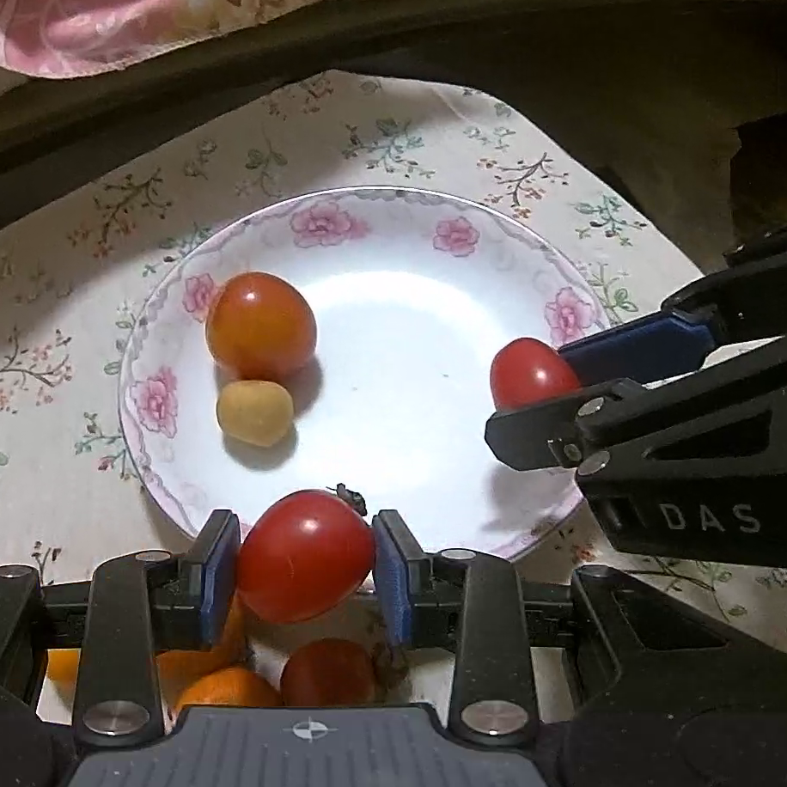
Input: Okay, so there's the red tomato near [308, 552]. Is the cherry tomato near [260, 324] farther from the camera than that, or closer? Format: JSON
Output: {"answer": "farther"}
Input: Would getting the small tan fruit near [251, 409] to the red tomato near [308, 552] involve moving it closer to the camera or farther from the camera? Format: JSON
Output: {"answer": "closer"}
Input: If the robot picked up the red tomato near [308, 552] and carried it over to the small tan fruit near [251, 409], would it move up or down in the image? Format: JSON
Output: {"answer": "up"}
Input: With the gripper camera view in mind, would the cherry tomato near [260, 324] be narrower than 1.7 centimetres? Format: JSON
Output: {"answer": false}
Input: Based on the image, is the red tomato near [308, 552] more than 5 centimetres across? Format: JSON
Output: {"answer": false}
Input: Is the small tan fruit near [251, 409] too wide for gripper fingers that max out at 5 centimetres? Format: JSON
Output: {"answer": false}
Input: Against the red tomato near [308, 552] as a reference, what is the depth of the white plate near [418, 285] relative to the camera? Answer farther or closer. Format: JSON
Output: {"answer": "farther"}
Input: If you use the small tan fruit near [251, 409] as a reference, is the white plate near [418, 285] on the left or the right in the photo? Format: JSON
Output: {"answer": "right"}
